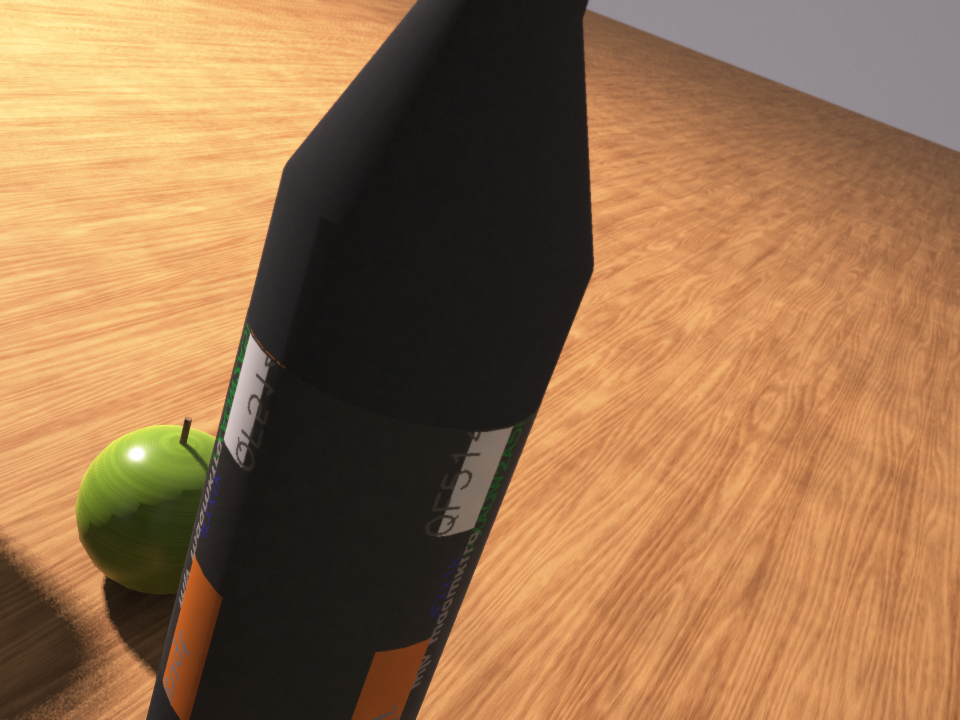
The estimated depth of the spot at (269, 320) from the camera is 22.2cm.
The estimated depth of the spot at (402, 466) from the camera is 22.0cm.
The estimated depth of the spot at (380, 430) from the camera is 21.6cm.
The estimated depth of the spot at (654, 58) from the camera is 322.0cm.
The estimated depth of the spot at (443, 94) from the camera is 20.1cm.
The estimated depth of the spot at (326, 371) from the camera is 21.4cm.
The distance between the lens and the spot at (219, 97) is 101.3cm.
A straight line from the spot at (654, 58) to the spot at (380, 430) would be 321.7cm long.
